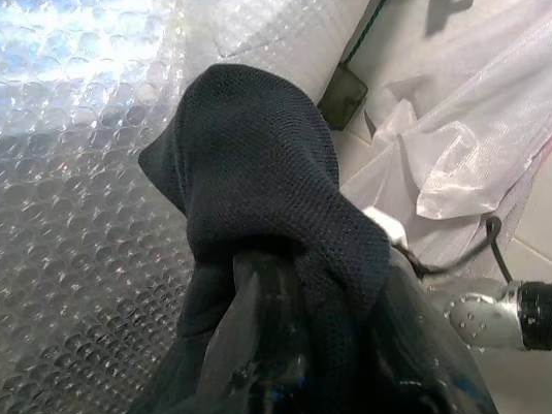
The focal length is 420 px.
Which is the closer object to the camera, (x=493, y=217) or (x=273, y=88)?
(x=273, y=88)

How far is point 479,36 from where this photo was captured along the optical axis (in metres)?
0.444

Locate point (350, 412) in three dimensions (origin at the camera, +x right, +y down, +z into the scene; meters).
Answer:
(0.011, 0.031, 0.064)

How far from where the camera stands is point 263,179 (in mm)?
84

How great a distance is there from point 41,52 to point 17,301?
10.1 cm

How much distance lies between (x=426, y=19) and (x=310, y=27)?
241mm

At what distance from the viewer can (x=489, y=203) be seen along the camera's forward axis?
17.01 inches

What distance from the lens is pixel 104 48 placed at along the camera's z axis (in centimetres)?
15.5

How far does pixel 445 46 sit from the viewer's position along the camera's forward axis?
46.7cm

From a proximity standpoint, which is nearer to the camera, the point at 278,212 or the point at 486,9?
the point at 278,212

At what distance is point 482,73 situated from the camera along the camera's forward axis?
1.391 ft

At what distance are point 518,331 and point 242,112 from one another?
0.272 meters

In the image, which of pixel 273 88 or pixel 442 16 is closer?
pixel 273 88

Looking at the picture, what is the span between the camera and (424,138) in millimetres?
451

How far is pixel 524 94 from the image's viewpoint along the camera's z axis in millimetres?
413

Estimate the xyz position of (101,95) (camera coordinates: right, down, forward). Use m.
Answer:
(-0.066, -0.042, 0.161)

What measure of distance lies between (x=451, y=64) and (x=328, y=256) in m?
0.464
